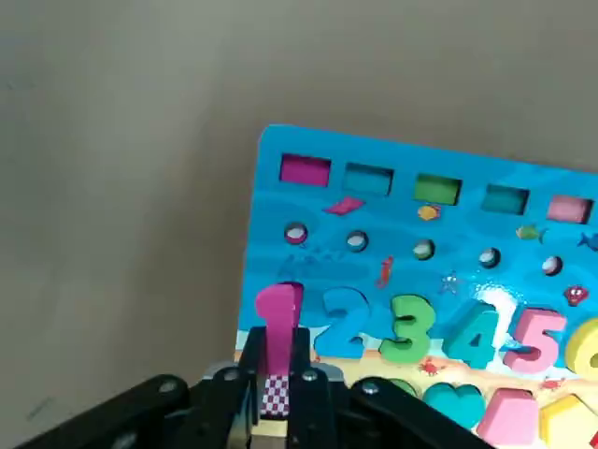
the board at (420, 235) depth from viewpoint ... 19.0cm
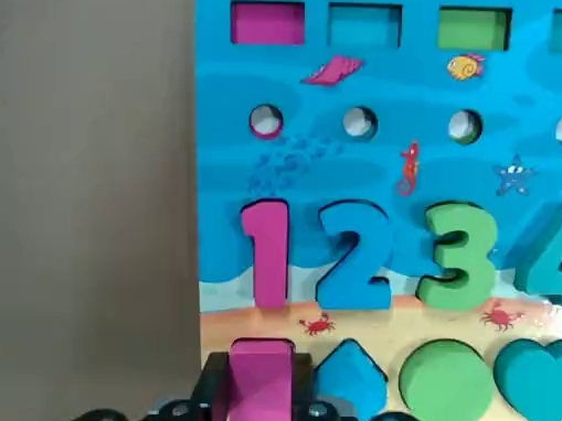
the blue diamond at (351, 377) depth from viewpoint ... 15.5cm
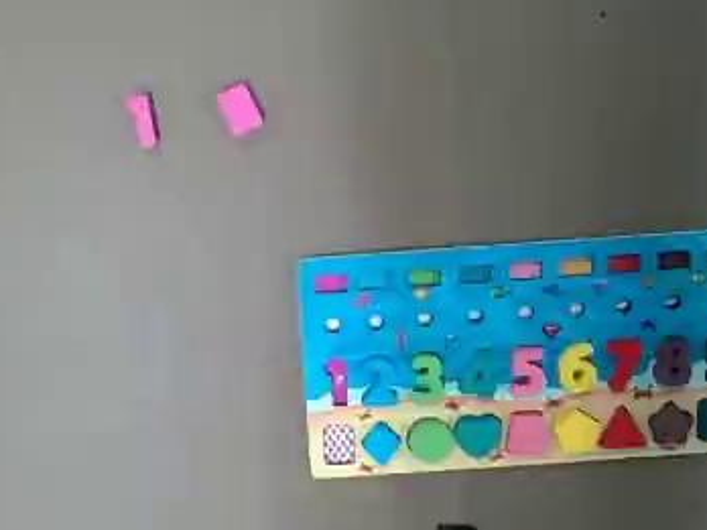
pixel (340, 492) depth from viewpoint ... 63.5cm
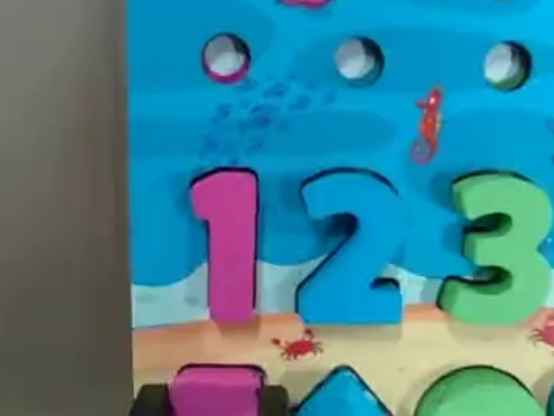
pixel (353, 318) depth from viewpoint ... 15.3cm
